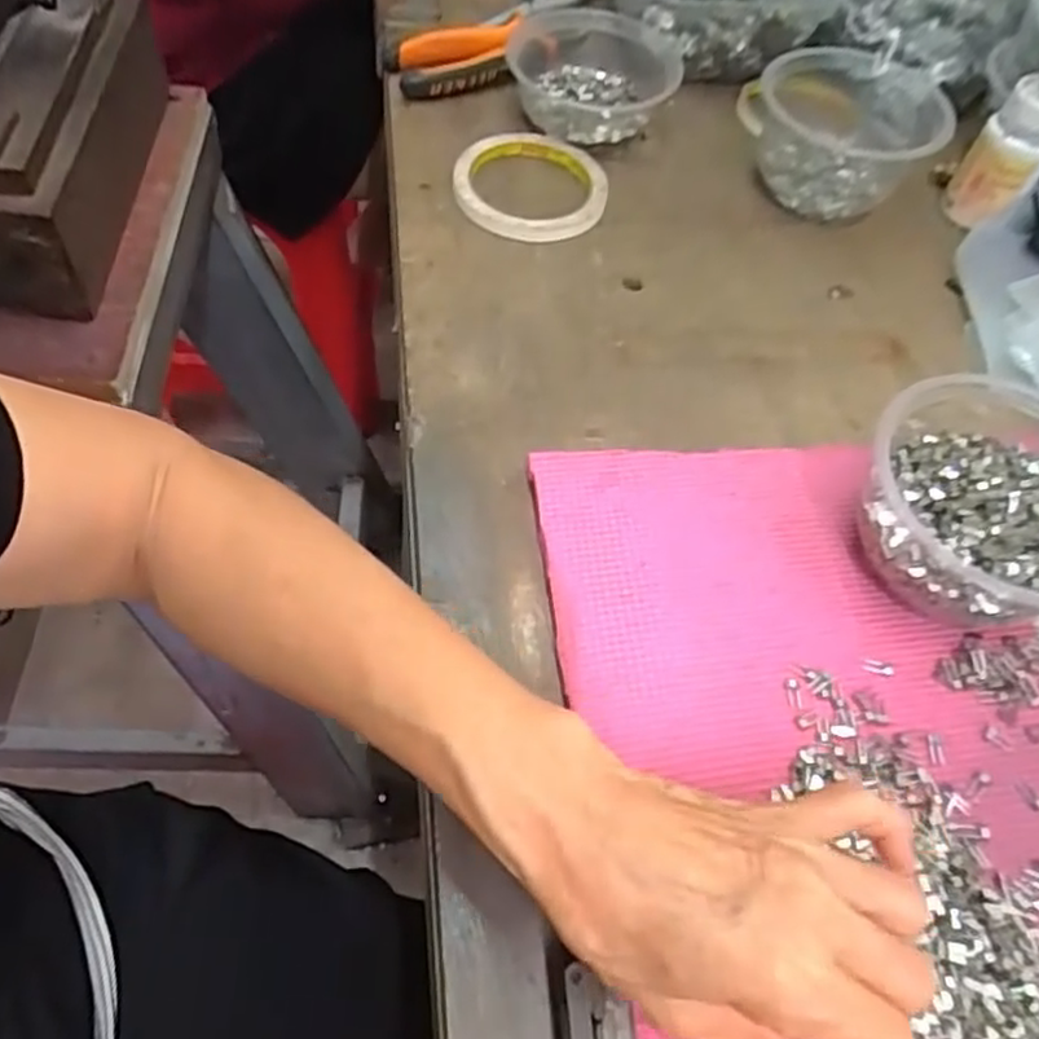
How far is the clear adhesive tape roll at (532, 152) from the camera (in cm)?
54.1
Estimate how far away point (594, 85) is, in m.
0.564
